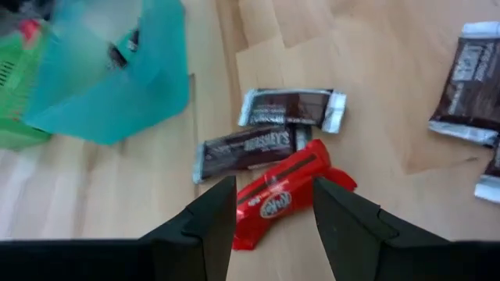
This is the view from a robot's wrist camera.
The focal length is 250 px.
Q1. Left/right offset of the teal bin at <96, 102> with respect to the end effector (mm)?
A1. 127 millimetres to the left, approximately.

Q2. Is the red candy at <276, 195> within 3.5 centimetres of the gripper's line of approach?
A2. Yes.

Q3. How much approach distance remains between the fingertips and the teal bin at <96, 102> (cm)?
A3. 9.0 centimetres.

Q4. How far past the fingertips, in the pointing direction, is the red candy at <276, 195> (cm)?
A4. 2.3 centimetres more.

